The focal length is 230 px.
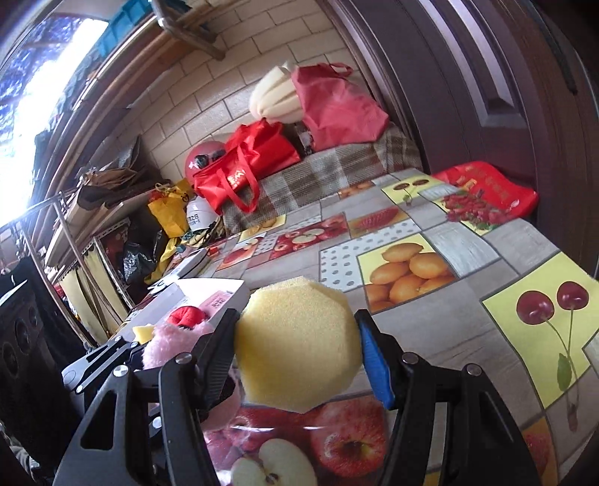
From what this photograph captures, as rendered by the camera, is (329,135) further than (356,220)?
Yes

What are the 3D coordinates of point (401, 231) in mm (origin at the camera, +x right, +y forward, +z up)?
(154, 313, 33)

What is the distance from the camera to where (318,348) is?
0.309ft

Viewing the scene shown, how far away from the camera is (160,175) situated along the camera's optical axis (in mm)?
1126

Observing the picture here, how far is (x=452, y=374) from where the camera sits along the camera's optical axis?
0.211 ft

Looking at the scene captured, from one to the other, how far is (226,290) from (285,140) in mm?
615

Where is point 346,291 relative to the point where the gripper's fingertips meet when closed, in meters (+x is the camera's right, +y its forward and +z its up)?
(0.057, 0.134, -0.007)

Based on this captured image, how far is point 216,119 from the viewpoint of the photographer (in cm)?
97.2

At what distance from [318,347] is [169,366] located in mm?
62

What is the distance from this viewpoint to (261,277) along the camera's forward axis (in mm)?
387

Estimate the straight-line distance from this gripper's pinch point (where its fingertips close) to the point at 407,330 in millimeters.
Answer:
107

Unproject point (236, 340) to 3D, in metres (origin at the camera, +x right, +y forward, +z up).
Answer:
(-0.028, 0.101, -0.041)

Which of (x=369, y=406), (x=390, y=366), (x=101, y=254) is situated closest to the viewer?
(x=390, y=366)

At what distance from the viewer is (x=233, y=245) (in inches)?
25.92

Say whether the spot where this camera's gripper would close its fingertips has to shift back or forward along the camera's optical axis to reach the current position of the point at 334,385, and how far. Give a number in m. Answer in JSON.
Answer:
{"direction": "back", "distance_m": 0.039}

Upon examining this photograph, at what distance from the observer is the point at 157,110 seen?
3.139 ft

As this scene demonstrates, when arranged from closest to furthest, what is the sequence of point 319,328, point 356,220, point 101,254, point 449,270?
1. point 319,328
2. point 449,270
3. point 356,220
4. point 101,254

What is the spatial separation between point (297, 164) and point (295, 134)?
199 millimetres

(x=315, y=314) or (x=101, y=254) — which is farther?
(x=101, y=254)

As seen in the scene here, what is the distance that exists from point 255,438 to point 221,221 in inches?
36.06

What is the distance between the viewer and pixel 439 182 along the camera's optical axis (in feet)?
1.306

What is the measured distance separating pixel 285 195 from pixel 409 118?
50.6cm

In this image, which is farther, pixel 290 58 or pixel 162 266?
pixel 162 266

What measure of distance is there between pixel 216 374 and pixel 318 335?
0.152 ft

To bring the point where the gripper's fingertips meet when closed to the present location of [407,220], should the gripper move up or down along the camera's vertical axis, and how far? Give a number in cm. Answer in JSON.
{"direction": "up", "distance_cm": 8.8}

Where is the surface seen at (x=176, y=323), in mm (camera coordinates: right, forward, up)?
(-156, 260, -91)

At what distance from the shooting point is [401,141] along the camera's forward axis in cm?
59.4
